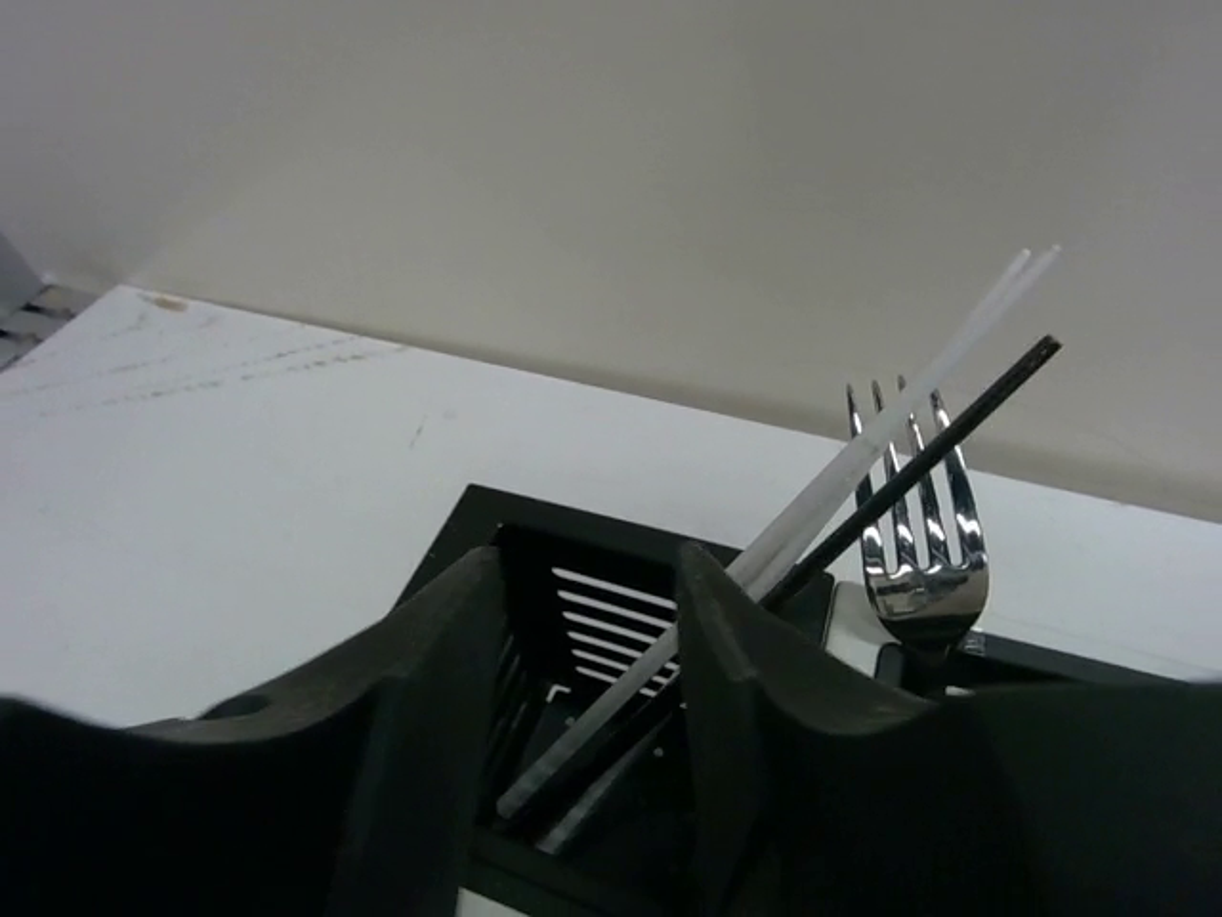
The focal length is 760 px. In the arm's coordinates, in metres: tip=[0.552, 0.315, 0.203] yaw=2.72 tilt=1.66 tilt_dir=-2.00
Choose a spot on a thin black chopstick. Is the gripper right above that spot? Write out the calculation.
Thin black chopstick: at (860, 526)
Where the gripper would land: (628, 841)
Gap right in the picture ≈ 0.059 m
Gap up in the picture ≈ 0.018 m
Picture right, in the arm's axes = (cos(yaw), sin(yaw)) = (cos(2.72), sin(2.72)) = (-0.912, 0.409)
Picture up, in the arm's axes = (-sin(yaw), cos(yaw)) = (-0.409, -0.912)
Move = gap right × picture right + gap up × picture up = 0.059 × (-0.912, 0.409) + 0.018 × (-0.409, -0.912) = (-0.061, 0.008) m
New position = tip + move = (0.552, 0.315) + (-0.061, 0.008) = (0.491, 0.323) m
Length of the move = √((-0.061)² + 0.008²) = 0.062 m
Lined up (within 0.02 m)? 0.062 ≥ 0.02, so no
